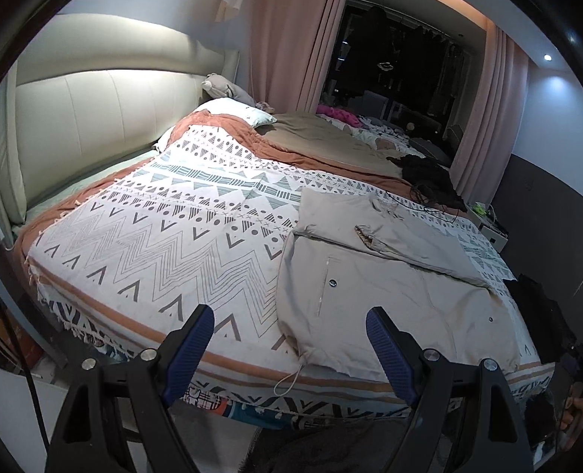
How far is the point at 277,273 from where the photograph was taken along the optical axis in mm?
402

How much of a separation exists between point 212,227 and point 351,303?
0.311 meters

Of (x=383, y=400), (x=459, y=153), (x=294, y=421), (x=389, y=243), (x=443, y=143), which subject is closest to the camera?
(x=383, y=400)

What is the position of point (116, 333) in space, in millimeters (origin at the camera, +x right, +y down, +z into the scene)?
(-255, 137, 242)

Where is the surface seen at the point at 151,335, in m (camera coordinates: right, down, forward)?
(-0.182, 0.127, 0.242)

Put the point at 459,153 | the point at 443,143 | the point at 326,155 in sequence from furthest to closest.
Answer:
the point at 443,143, the point at 459,153, the point at 326,155

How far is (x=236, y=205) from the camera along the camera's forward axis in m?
0.587

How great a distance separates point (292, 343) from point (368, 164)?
1127 millimetres

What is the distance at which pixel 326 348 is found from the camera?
0.266m

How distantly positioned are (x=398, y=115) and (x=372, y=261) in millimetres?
2570

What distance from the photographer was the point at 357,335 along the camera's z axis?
0.311 m

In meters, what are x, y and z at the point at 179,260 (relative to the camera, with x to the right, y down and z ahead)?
(-0.191, 0.040, 0.363)

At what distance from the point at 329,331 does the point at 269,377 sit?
0.108m

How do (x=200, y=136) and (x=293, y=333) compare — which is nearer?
(x=293, y=333)

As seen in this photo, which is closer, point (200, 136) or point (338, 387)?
point (338, 387)

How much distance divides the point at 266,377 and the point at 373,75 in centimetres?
236.8

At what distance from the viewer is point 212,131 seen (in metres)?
0.876

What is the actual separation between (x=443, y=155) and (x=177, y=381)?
2265 millimetres

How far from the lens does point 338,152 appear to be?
1.283 m

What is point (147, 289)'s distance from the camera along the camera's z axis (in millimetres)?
293

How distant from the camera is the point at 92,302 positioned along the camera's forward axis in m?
0.237

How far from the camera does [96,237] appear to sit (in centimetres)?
34.1

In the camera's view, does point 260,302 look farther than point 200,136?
No
